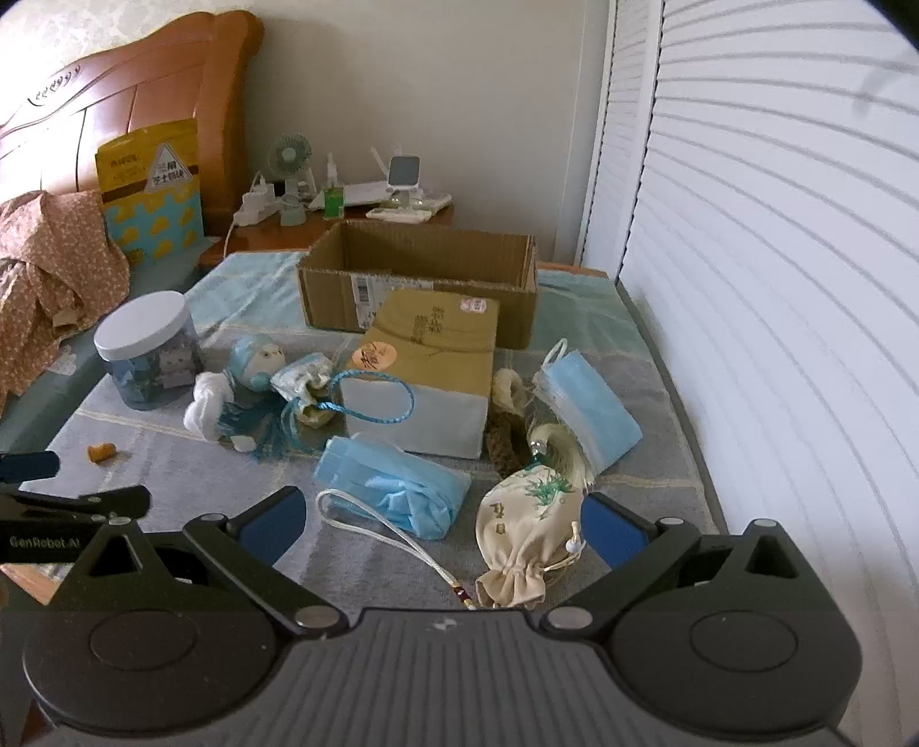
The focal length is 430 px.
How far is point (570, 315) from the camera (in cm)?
44.9
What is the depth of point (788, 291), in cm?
20.6
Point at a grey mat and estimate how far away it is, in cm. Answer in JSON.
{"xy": [190, 477], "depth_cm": 26.9}
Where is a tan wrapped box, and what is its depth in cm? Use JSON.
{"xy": [425, 368], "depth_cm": 27.4}
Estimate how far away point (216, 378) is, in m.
0.290
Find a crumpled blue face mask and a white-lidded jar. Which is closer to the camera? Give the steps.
Crumpled blue face mask: at (397, 486), depth ~ 23.8 cm
White-lidded jar: at (146, 350), depth ~ 29.1 cm
Compare the depths: 23.8 < 29.1
Closer: crumpled blue face mask
